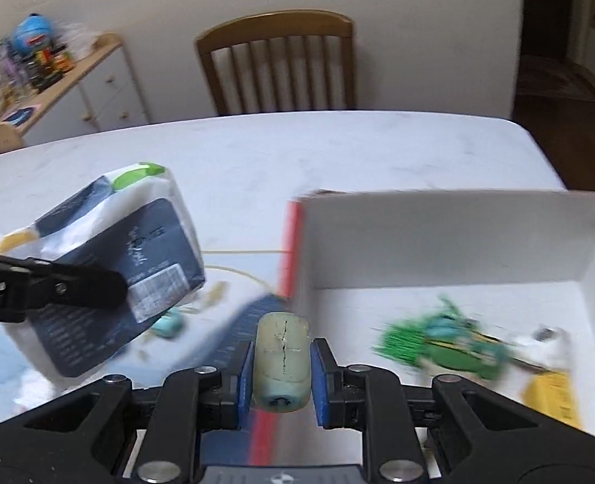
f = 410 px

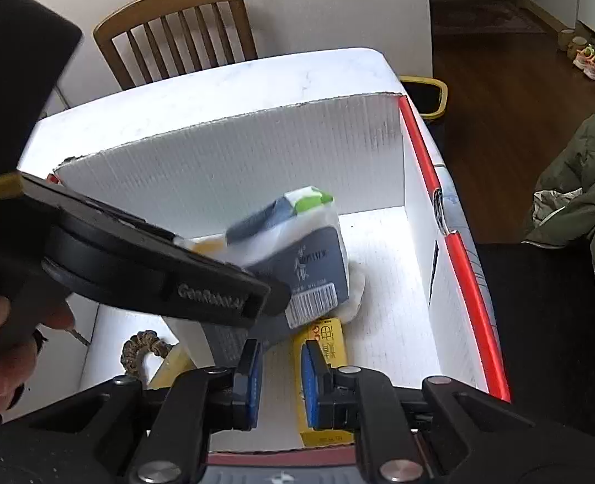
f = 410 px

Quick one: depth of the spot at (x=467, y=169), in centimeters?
139.1 centimeters.
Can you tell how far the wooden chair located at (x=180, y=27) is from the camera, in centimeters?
106.8 centimeters.
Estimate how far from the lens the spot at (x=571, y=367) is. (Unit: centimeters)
49.1 centimeters.
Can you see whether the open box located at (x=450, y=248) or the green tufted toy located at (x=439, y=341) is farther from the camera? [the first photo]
The open box.
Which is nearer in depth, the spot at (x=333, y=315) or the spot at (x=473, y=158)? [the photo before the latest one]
The spot at (x=333, y=315).
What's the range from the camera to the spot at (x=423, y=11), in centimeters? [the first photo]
106.1 centimeters.
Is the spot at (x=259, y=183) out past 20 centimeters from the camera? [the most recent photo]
Yes.
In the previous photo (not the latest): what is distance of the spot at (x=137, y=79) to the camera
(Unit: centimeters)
128.3 centimeters.
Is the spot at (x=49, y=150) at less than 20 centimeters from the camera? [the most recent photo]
No.
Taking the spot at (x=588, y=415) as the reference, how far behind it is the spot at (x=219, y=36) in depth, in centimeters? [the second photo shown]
62.3 centimeters.
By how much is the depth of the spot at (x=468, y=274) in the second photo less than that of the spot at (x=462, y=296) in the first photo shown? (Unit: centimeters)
19.1 centimeters.
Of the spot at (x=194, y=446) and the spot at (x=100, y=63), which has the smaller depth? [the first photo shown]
The spot at (x=194, y=446).
